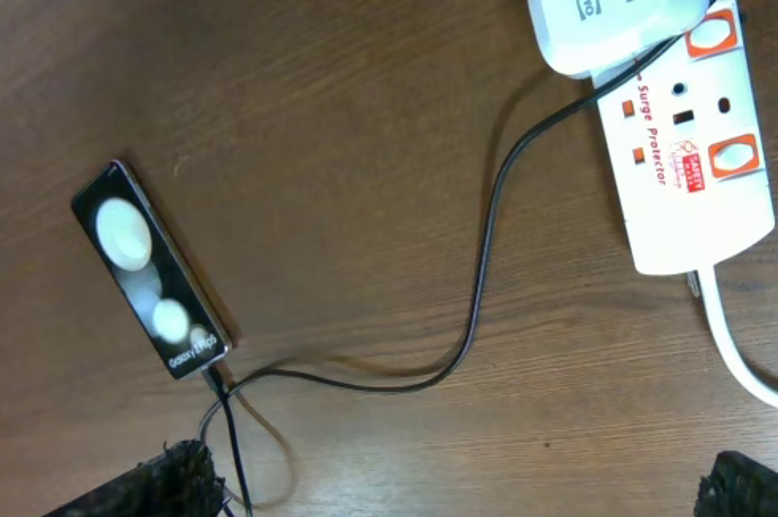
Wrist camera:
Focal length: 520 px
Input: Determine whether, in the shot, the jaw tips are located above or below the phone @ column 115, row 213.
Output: Below.
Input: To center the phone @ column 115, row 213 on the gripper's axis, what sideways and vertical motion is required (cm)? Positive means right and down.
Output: -27, 4
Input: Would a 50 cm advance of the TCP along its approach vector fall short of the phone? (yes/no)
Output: No.
